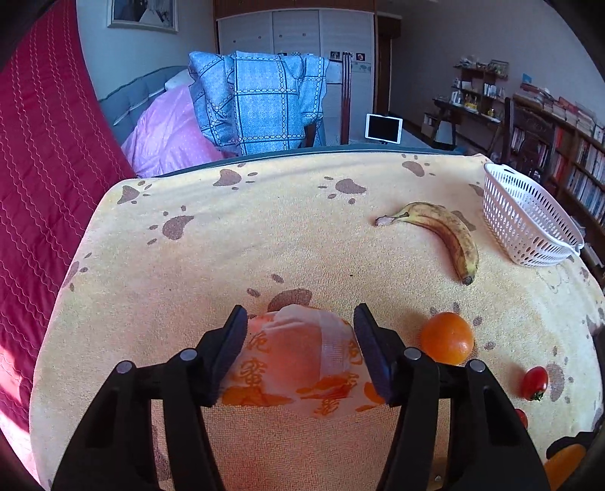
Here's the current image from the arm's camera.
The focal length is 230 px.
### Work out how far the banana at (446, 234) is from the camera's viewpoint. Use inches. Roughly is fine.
9 in

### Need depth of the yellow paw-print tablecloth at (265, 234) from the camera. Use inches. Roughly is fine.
9 in

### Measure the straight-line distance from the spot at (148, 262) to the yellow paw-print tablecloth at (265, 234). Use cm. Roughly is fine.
13 cm

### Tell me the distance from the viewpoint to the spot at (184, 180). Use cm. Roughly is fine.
32 cm

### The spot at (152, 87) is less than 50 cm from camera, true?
no

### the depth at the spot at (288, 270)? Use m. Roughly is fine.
0.21 m

